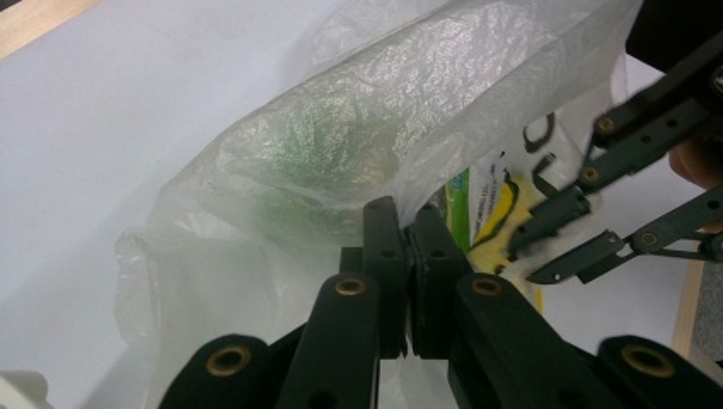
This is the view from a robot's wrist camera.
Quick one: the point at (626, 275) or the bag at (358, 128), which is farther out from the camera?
the point at (626, 275)
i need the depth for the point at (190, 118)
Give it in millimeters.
267mm
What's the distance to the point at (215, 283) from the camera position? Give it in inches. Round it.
8in
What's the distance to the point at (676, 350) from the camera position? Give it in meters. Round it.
0.26m
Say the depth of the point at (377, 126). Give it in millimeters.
168mm
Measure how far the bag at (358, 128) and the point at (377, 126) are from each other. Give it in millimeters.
9mm
